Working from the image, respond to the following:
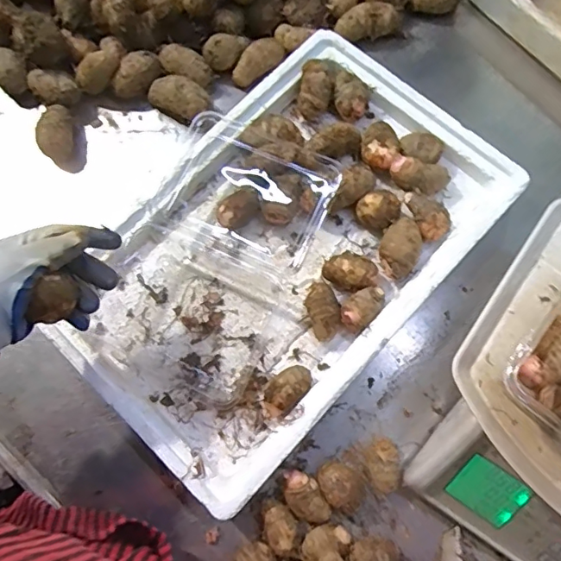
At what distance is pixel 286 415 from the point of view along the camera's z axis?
19.57 inches

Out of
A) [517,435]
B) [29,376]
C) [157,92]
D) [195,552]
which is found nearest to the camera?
[517,435]

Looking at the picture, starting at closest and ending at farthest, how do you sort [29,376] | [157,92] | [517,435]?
1. [517,435]
2. [29,376]
3. [157,92]

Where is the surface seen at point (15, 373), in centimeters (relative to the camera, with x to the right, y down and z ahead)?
(-29.5, 10.3, 56.6)

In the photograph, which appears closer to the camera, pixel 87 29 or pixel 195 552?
pixel 195 552

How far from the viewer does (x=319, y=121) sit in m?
0.602

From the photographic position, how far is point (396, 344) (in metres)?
0.547

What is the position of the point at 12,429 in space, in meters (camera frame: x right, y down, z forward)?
(-0.291, 0.162, 0.554)

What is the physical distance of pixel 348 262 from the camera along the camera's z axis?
0.524 meters

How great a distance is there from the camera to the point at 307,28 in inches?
24.57

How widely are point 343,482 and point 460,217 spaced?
11.84 inches

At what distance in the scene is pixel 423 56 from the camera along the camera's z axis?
64.2 cm

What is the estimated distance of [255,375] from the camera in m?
0.528

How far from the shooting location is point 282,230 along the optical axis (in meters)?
0.573

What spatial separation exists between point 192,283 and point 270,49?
307mm

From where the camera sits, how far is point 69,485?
0.527 meters

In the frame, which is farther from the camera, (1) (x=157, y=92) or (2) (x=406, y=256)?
(1) (x=157, y=92)

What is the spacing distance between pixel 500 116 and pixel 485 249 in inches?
6.87

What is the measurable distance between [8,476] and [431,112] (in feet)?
2.001

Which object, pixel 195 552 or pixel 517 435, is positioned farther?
pixel 195 552

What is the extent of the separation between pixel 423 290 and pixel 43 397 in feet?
1.381

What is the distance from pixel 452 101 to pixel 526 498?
1.464 feet

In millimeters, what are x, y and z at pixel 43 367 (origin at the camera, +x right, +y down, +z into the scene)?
(-262, 96, 564)
